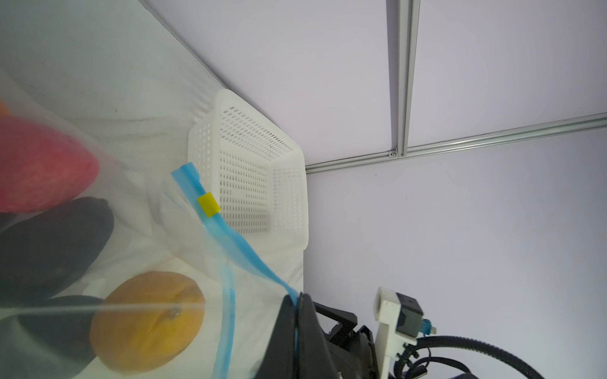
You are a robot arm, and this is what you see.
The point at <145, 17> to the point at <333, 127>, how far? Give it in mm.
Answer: 492
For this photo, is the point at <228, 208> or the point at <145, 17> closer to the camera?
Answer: point at <145, 17>
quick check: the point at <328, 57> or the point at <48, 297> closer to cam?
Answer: point at <48, 297>
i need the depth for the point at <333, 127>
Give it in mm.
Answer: 673
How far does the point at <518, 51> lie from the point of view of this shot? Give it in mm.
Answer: 428
